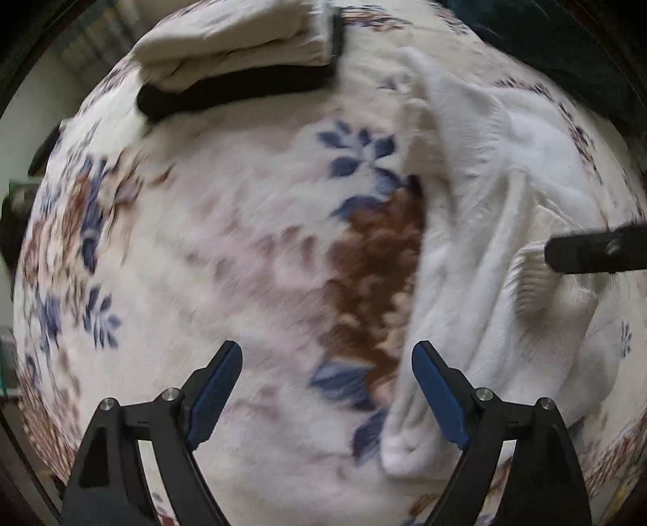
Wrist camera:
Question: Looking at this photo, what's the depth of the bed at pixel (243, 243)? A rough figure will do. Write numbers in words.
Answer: six inches

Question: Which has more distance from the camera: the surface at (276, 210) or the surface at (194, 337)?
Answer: the surface at (276, 210)

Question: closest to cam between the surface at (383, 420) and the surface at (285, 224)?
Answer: the surface at (383, 420)

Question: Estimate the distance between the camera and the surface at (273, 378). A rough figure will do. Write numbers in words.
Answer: five inches

